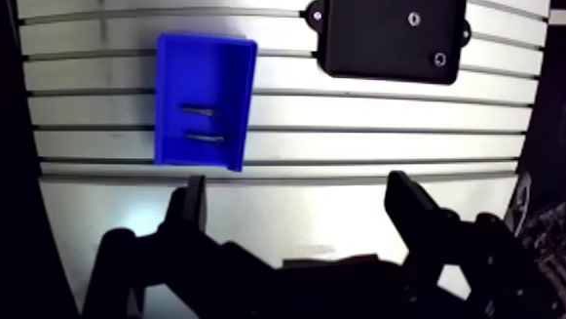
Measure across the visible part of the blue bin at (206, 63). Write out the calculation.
Real span ~ 10.0 cm
Opposite edges: (156, 97), (249, 106)
Apparent span = sqrt((249 - 156)**2 + (106 - 97)**2) = 93 px
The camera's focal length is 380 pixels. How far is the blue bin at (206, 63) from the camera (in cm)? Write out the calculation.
Distance = focal length * real span / apparent span = 380 * 10.0 / 93 = 40.9 cm
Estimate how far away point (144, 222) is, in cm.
53.2
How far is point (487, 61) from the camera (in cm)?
45.2
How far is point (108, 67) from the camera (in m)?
0.45
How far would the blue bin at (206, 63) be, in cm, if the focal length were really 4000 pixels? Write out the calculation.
Distance = focal length * real span / apparent span = 4000 * 10.0 / 93 = 430.1 cm
